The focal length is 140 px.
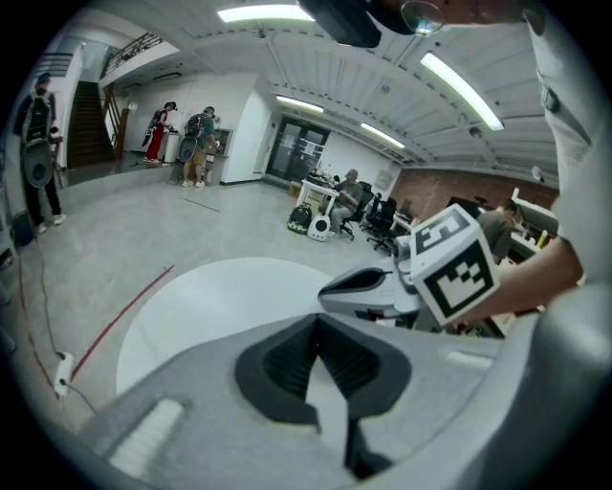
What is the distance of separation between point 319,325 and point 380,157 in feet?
18.537

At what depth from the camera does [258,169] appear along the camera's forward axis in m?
4.199

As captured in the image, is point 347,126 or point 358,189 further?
point 347,126

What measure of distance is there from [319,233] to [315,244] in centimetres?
21.2

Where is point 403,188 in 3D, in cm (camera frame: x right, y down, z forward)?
(312.0, -184.9, 421.0)

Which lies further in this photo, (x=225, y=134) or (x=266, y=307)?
(x=225, y=134)

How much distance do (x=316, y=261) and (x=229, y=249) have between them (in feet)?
3.224

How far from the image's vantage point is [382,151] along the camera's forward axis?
4.026 m

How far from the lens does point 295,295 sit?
0.304 m

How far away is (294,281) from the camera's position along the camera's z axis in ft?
1.107

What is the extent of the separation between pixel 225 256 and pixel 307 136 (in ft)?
15.569

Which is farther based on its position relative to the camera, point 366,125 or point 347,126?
point 347,126

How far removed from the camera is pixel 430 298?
90 millimetres

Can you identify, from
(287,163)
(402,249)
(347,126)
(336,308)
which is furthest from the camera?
(287,163)

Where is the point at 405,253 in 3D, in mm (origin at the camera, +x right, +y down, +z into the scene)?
(105, 11, 141)

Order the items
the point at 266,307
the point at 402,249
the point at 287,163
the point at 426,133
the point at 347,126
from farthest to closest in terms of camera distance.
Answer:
the point at 287,163
the point at 347,126
the point at 426,133
the point at 266,307
the point at 402,249

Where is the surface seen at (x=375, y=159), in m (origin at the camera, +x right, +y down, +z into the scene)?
(2.218, -2.860, 4.294)

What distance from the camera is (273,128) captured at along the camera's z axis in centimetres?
383.1

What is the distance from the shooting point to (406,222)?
337.9 cm

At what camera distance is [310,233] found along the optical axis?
2.247 metres

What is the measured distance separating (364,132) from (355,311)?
483.8cm

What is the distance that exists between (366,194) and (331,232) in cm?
113.4

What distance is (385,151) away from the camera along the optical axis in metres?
4.026
